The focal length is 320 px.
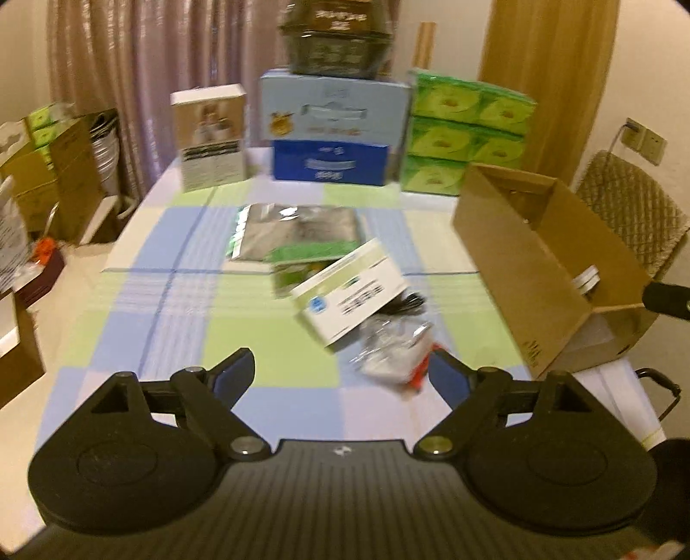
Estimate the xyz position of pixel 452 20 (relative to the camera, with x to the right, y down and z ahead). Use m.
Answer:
(0.330, -0.773, 0.698)

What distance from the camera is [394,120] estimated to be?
1.770ft

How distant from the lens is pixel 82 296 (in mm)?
658

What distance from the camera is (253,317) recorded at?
14.32 inches

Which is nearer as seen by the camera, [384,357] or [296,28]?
[384,357]

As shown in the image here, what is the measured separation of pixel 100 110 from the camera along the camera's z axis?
111.3 centimetres

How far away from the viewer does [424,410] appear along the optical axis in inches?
11.60

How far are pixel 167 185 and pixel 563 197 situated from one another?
0.769 metres

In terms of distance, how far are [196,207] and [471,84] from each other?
0.547 meters

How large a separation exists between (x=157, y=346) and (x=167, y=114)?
1406 mm

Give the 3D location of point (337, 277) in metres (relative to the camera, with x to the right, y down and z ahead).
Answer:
(-0.007, 0.001, 0.348)

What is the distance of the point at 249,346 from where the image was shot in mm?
334

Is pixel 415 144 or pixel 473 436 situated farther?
pixel 415 144

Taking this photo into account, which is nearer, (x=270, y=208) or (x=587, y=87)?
(x=270, y=208)

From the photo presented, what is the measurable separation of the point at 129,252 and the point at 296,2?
1.617 ft

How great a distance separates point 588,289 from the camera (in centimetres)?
38.8

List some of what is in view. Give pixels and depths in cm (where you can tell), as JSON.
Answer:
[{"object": "pale blue carton", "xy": [334, 107], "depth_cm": 51.7}, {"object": "tablecloth", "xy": [142, 301], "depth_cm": 35.6}, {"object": "dark cable", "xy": [408, 303]}, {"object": "small red packet", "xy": [420, 374]}, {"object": "crumpled clear plastic bag", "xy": [390, 349]}, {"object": "white carton", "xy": [211, 138], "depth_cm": 50.4}]

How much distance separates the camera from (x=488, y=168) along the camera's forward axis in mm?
476
